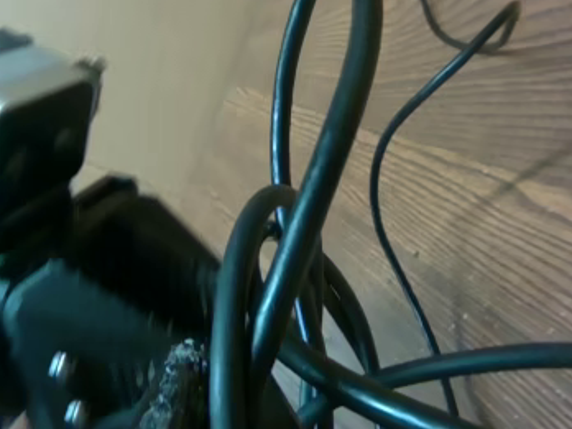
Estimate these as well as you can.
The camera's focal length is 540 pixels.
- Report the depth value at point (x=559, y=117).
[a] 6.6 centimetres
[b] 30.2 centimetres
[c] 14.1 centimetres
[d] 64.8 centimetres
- b
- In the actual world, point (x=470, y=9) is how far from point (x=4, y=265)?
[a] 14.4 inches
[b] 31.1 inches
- a
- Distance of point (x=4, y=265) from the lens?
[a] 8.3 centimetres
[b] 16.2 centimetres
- b
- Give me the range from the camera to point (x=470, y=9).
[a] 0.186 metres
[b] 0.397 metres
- b
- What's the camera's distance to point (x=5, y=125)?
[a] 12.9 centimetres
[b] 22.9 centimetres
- a
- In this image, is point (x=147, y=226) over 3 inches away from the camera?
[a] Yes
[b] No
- a
